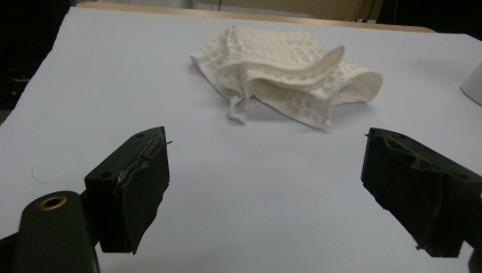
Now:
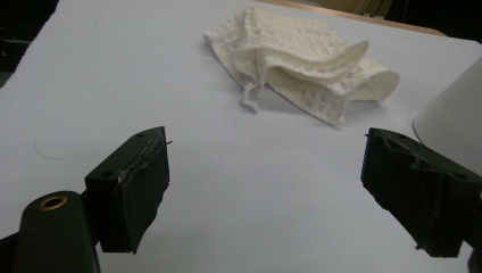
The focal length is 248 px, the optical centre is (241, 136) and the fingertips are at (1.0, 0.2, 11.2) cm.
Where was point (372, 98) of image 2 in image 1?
[359, 99]
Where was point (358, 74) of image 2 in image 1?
[339, 78]
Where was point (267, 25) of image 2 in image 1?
[248, 41]
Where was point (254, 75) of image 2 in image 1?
[238, 89]
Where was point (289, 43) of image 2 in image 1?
[269, 56]
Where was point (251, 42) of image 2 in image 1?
[233, 58]
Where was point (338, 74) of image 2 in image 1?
[318, 80]
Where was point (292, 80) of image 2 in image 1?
[278, 90]
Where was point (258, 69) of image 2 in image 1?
[242, 83]
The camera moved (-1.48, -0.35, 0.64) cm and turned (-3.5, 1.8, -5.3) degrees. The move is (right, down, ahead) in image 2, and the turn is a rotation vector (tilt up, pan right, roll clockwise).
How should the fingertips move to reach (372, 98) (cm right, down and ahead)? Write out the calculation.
Match in image 1: (359, 99)
Lens distortion: small
Without the rotation = (359, 99) rotated by (3.5, -1.8, 5.3) degrees = (354, 95)
Disparity in x = 354 - 372 = -18 px
Pixels from centre = 354 - 241 = 113 px
Depth = (focal length * move right - pixels from centre * move ahead) / disparity = (248 * (-1.48) - 113 * 0.64) / (-18) = (-367.04 - 72.32) / (-18) = -439.36 / (-18) = 24.4 cm
Right of the camera = (x - centre x) * depth / focal length = (372 - 241) * 24.4 / 248 = 12.9 cm
Down from the camera = (y - centre y) * depth / focal length = (98 - 136) * 24.4 / 248 = -3.7 cm
From the fingertips = (right, down, depth) - fingertips = (12.9, -3.7, 24.4) - (1.0, 0.2, 11.2) = (11.9, -3.9, 13.2) cm
Is that point where the fingertips would close? no
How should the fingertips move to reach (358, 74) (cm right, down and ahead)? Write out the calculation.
Match in image 1: (339, 78)
Lens distortion: small
Without the rotation = (339, 78) rotated by (3.5, -1.8, 5.3) degrees = (337, 72)
Disparity in x = 337 - 358 = -21 px
Pixels from centre = 337 - 241 = 96 px
Depth = (focal length * move right - pixels from centre * move ahead) / disparity = (248 * (-1.48) - 96 * 0.64) / (-21) = (-367.04 - 61.44) / (-21) = -428.48 / (-21) = 20.4 cm
Right of the camera ≈ 9.8 cm
Down from the camera ≈ -5.2 cm
From the fingertips = (right, down, depth) - fingertips = (9.8, -5.2, 20.4) - (1.0, 0.2, 11.2) = (8.8, -5.4, 9.2) cm
Is that point where the fingertips would close? no
